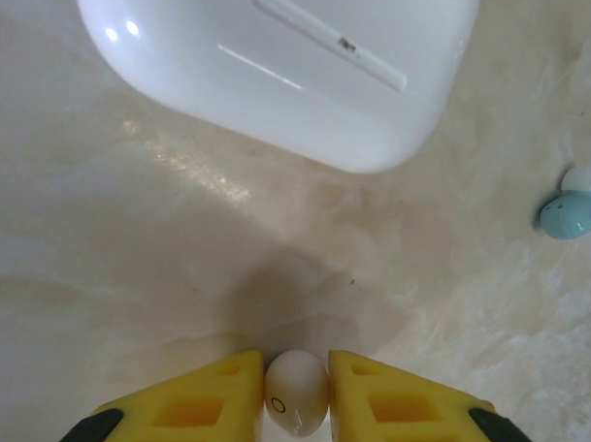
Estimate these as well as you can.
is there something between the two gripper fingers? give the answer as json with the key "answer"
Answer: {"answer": "yes"}
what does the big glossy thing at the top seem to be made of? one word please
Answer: plastic
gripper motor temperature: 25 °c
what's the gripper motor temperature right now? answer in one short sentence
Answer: the gripper motor is at 25 °c.
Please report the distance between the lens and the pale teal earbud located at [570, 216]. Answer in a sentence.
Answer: I'd estimate 5.0 in.
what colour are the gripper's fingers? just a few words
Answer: yellow with dark ends
